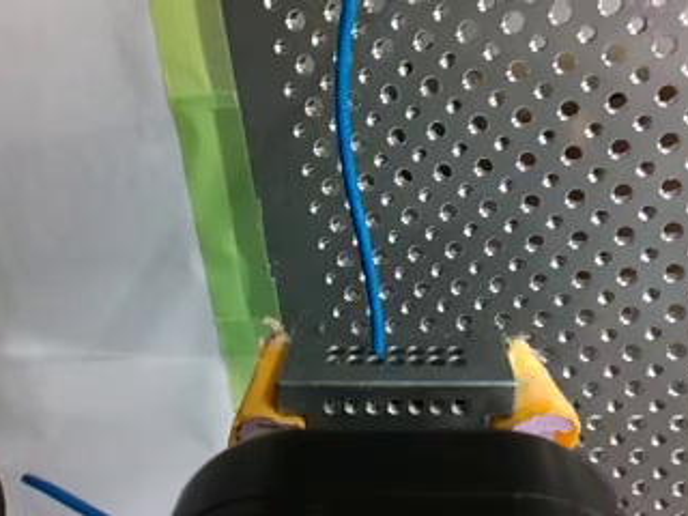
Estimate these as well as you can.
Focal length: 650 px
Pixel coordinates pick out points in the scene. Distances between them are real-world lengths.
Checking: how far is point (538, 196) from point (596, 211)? 2.7 centimeters.
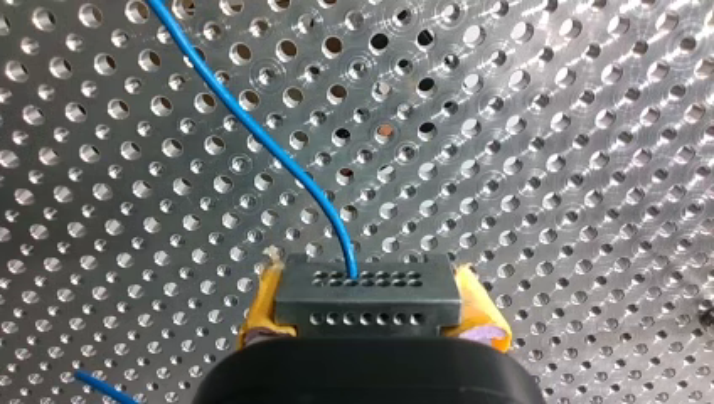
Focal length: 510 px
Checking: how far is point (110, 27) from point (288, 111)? 8.2 centimeters.
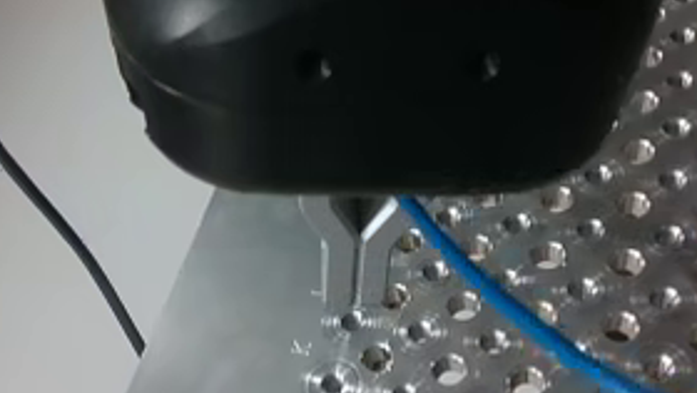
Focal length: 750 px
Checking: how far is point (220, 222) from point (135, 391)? 6.2 centimeters.
